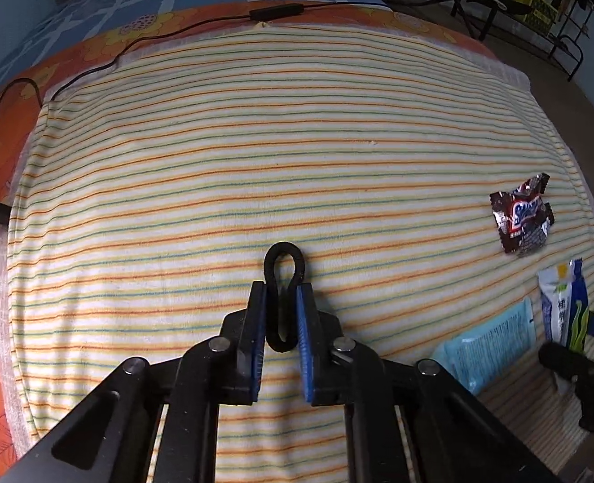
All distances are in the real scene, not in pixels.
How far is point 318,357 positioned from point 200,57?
22.4cm

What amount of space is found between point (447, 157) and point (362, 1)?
0.40 metres

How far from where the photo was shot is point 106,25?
0.938 ft

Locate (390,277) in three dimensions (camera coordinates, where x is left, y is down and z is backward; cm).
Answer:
(-4.8, 1.9, -13.6)

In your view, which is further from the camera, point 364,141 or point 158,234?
point 364,141

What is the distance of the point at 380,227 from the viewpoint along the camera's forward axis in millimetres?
144

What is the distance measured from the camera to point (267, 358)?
0.12m

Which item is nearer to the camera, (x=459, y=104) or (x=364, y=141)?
(x=364, y=141)

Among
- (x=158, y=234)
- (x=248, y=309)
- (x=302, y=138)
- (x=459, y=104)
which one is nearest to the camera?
(x=248, y=309)

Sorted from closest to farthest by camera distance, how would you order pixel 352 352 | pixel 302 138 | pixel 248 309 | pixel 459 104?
1. pixel 352 352
2. pixel 248 309
3. pixel 302 138
4. pixel 459 104

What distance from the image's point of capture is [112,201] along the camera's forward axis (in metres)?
0.13

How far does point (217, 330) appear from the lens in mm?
118

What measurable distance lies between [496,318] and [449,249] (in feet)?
0.17

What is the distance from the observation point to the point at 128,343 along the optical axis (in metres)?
0.11

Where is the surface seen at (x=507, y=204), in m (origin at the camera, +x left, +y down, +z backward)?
(-0.142, -0.021, -0.144)

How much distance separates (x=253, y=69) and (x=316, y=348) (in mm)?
191

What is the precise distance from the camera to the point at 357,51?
0.20 metres

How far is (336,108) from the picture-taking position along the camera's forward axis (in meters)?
0.17

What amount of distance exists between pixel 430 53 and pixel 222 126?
0.24 metres

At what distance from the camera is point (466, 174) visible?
167 millimetres

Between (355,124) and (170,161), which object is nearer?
(170,161)

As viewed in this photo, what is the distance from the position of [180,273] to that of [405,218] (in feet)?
0.41

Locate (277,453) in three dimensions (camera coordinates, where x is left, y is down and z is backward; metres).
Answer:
(0.007, 0.099, -0.101)
